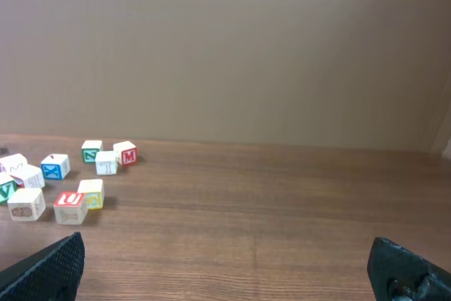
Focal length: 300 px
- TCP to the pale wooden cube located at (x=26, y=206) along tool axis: 9 in
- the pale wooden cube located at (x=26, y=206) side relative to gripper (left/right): left
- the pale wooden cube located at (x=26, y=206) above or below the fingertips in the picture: above
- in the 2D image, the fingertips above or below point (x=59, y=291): above
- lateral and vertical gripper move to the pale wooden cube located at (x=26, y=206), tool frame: left by 10 in and down by 6 in
